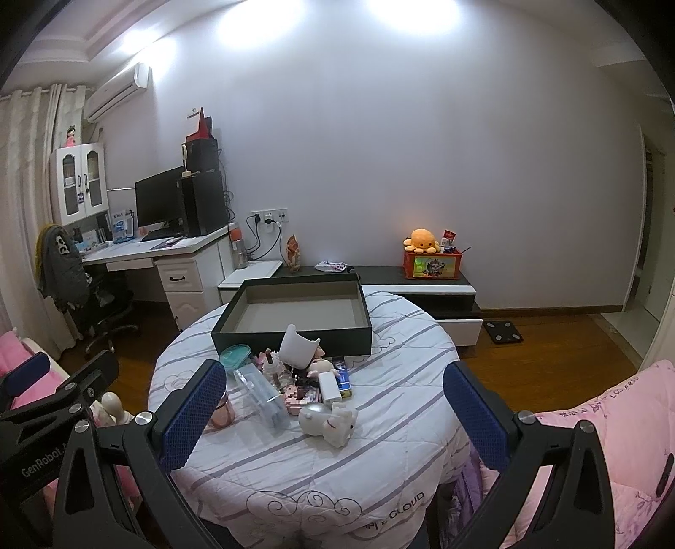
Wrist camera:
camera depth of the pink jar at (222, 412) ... 29.4 centimeters
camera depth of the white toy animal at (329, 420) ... 26.5 centimeters
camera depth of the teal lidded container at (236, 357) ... 38.8 centimeters
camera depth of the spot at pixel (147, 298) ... 205.9 centimeters
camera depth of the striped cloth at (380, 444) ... 27.1 centimeters
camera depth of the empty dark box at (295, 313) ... 57.2 centimeters
